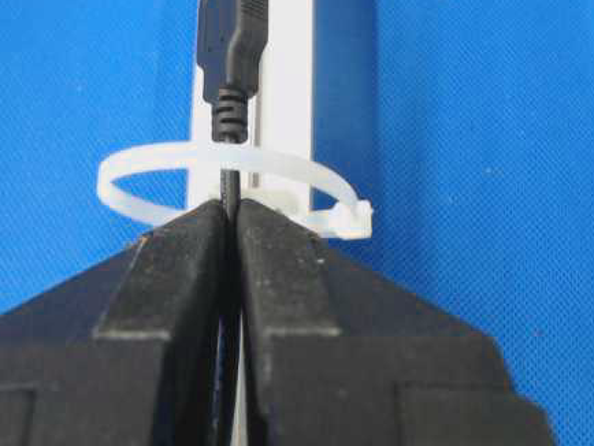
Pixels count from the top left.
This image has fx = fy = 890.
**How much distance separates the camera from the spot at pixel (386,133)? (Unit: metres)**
0.238

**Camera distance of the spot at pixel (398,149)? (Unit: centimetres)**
23.6

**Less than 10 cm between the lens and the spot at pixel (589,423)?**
No.

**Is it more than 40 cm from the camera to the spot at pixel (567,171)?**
No.

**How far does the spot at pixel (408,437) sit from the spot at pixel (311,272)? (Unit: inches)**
1.6

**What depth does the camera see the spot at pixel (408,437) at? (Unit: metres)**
0.070

